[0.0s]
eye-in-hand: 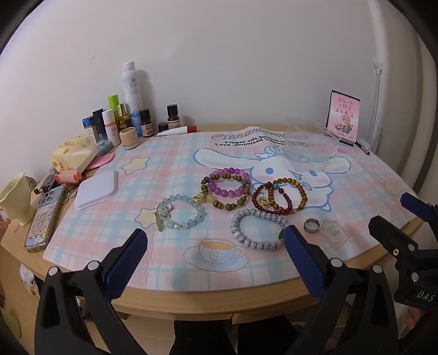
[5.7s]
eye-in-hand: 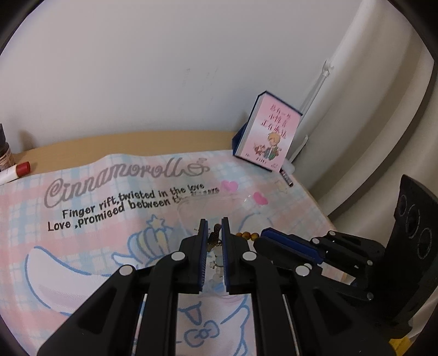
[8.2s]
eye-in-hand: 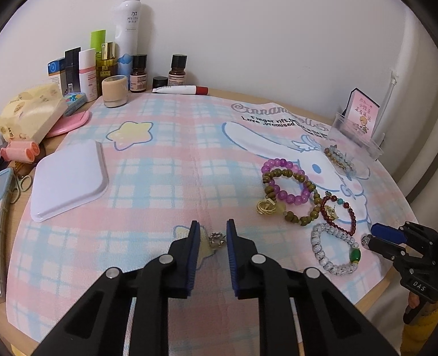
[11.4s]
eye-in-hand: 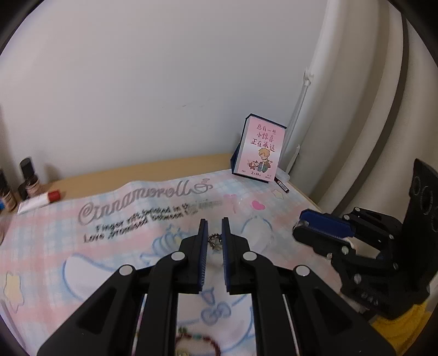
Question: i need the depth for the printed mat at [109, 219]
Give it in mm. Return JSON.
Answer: {"result_mm": 229}

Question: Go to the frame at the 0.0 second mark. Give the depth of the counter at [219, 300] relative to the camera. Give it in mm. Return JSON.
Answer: {"result_mm": 125}

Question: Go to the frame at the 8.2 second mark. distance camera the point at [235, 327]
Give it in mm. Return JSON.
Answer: {"result_mm": 83}

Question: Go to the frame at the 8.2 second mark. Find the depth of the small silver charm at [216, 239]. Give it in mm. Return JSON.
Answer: {"result_mm": 128}

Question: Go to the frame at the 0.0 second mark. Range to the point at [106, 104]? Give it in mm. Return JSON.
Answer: {"result_mm": 438}

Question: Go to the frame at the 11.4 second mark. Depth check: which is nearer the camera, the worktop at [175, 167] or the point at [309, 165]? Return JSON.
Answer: {"result": "worktop at [175, 167]"}

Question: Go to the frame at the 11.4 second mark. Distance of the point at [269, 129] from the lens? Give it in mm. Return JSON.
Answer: {"result_mm": 396}

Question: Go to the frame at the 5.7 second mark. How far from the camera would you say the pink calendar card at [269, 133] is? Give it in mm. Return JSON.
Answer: {"result_mm": 330}

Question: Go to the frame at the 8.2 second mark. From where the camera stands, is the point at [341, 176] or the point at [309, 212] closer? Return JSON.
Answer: {"result": "point at [309, 212]"}

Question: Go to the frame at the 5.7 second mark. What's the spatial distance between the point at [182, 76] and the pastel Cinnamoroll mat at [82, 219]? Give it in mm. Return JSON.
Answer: {"result_mm": 292}

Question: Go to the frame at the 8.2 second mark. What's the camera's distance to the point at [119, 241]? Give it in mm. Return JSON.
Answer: {"result_mm": 107}

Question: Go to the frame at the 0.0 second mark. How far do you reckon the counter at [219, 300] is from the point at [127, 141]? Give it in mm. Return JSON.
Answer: {"result_mm": 398}

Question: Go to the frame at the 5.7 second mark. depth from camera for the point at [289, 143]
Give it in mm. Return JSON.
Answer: {"result_mm": 344}

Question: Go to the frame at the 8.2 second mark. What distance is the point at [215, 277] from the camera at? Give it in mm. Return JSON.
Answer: {"result_mm": 107}

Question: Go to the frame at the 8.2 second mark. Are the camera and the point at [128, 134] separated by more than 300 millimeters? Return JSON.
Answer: {"result": false}

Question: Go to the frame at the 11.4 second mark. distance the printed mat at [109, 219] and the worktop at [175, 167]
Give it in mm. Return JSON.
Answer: {"result_mm": 207}

